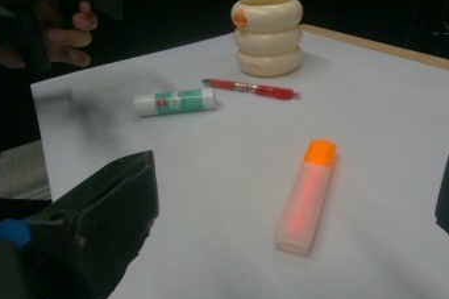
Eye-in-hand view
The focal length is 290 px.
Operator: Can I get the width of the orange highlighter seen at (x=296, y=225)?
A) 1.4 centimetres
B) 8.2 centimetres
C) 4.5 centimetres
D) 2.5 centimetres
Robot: D
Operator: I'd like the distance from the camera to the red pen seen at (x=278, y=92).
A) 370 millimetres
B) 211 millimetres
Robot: A
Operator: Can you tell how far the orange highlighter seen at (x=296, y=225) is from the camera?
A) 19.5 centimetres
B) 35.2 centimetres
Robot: A
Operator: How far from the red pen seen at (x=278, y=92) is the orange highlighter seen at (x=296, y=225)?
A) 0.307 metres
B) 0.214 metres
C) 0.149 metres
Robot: B
